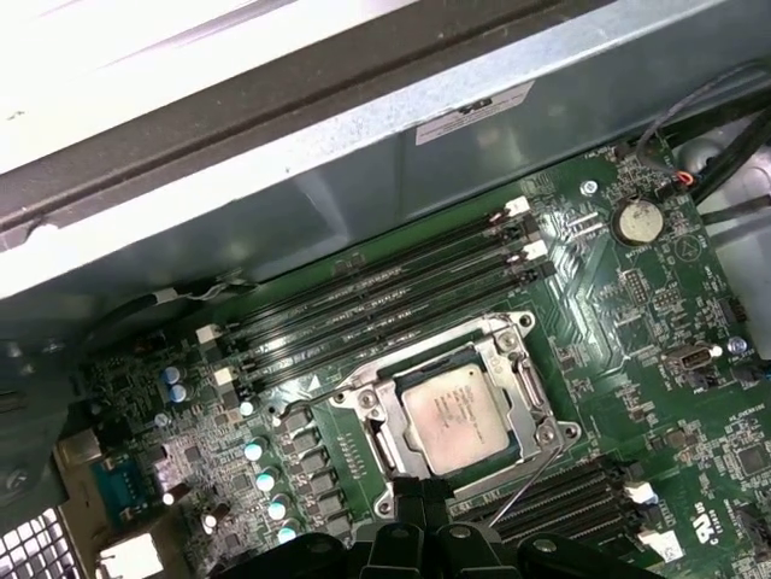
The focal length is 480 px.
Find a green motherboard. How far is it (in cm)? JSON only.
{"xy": [223, 410], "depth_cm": 22.5}
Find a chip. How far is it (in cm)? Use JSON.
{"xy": [753, 458], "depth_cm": 22.0}
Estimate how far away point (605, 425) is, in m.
0.22
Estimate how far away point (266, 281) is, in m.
0.23
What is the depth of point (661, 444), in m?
0.22
